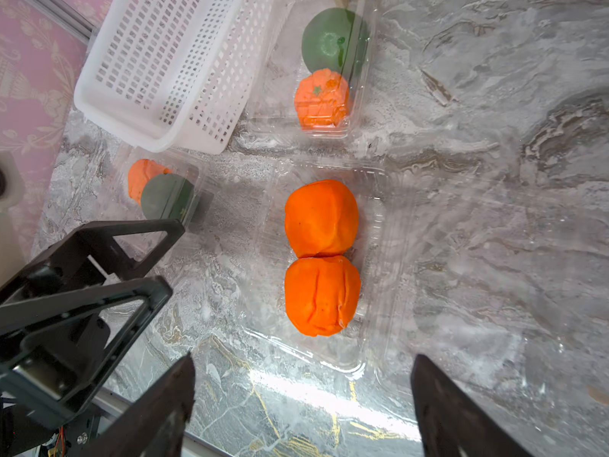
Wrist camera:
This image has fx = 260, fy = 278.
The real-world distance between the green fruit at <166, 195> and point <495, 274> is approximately 14 in.
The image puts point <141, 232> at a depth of 9 in.
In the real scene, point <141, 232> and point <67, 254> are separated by 2 in, point to point.
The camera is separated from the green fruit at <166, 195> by 12 in.
